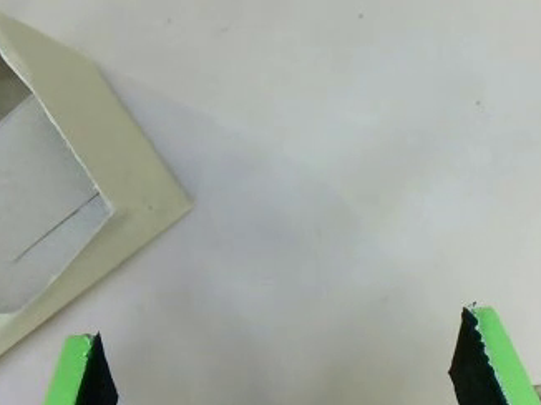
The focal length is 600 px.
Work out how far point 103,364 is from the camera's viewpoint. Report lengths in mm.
134
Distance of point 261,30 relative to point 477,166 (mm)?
105
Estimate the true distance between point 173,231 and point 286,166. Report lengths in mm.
54
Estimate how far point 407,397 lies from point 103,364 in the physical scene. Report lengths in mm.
145
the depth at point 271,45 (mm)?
244
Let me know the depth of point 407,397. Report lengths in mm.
234
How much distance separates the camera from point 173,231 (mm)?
247
